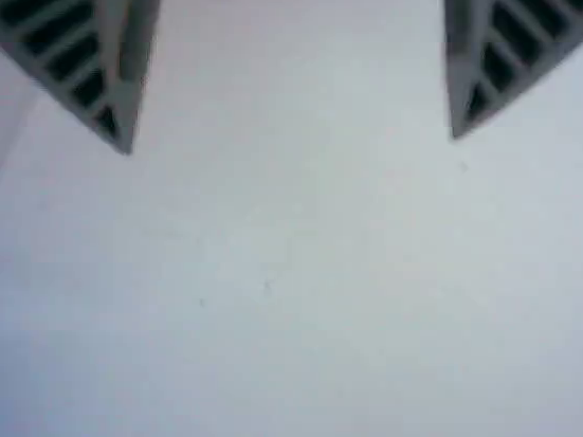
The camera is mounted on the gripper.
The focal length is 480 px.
Q: How far is pixel (297,317) from me, looking through this camera?
A: approx. 0.223 m
Q: depth of pixel (87,301)
A: approx. 0.226 m
Q: What's the depth to pixel (478,364)?
A: approx. 0.221 m
Q: For the log: distance between pixel (148,428) and pixel (297,317)?
A: approx. 0.092 m
Q: Distance from pixel (87,301) to pixel (478,364)?
A: approx. 0.184 m
